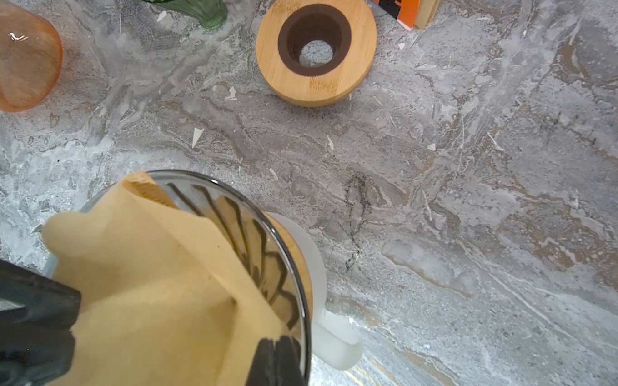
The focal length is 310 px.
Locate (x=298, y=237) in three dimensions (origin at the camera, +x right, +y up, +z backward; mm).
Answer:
(-11, -34, -252)

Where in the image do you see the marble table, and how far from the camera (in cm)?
(520, 196), 24.8 cm

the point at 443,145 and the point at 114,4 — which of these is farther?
the point at 114,4

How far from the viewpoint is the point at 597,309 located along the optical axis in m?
0.236

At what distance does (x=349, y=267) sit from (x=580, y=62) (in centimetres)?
22.9

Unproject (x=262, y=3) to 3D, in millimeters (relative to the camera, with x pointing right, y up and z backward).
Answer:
(-47, 173, -286)

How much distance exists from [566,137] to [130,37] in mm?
398

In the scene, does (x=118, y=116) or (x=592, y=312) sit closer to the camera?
(x=592, y=312)

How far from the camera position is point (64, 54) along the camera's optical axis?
0.303 metres

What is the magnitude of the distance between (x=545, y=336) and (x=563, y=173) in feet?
0.357

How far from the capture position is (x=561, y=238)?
0.243 metres

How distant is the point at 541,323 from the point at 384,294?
105 millimetres

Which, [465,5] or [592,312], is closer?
[592,312]

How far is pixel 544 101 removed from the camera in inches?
10.02

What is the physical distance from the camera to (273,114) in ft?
0.893

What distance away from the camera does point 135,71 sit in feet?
0.956

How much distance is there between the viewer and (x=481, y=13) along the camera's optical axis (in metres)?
0.266

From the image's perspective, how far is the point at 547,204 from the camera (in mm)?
246
